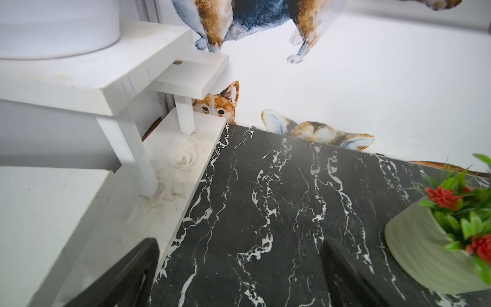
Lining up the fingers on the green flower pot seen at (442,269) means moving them 24.5 cm to the right and 12.6 cm down.
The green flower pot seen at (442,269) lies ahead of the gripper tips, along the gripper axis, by 6.1 cm.
